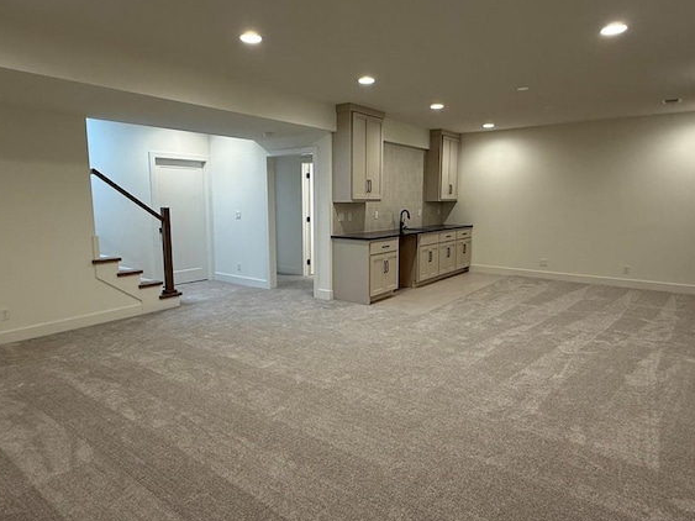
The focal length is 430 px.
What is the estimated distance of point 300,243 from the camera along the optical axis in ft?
26.0

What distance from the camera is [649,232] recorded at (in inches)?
259

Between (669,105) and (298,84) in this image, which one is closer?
(298,84)

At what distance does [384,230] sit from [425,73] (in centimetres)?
322

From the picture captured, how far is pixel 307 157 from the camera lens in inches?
289

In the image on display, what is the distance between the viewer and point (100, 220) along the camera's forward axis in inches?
263

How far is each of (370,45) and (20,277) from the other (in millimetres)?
3950

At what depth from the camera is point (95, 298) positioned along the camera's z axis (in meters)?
4.79

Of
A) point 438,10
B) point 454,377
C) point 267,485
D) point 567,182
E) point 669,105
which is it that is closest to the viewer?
point 267,485

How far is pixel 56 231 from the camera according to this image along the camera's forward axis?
4.43 m

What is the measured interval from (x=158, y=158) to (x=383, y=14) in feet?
15.9

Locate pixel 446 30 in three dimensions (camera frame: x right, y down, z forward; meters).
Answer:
(0.71, -1.67, 3.15)

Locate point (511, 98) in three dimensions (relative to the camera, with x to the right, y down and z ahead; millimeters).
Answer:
(1978, -1959, 5259)

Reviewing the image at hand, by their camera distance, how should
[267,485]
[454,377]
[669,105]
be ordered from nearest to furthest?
1. [267,485]
2. [454,377]
3. [669,105]

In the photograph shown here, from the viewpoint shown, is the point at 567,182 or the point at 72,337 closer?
the point at 72,337

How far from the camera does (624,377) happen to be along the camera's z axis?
336 cm

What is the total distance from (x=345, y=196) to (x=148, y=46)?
3.04m

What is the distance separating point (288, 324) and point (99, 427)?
7.75 feet

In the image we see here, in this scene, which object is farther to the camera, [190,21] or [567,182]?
[567,182]

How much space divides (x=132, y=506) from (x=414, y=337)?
2879 millimetres

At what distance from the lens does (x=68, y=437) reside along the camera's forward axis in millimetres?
2488

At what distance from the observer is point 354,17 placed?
2.94 m

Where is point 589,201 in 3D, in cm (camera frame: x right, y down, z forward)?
(388, -94, 702)
